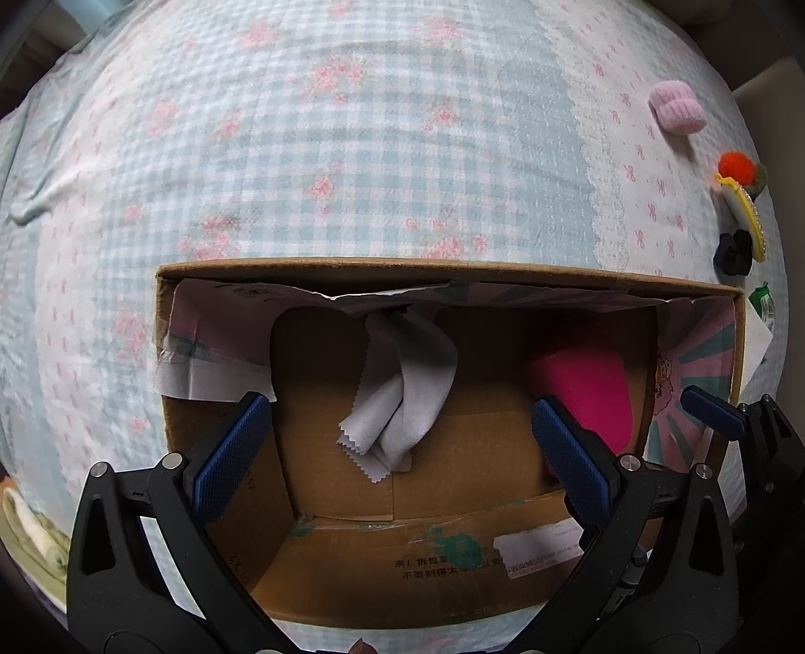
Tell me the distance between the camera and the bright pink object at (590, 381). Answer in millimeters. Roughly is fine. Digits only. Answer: 153
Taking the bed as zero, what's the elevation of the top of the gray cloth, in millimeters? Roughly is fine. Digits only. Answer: 44
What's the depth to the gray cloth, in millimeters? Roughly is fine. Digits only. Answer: 157
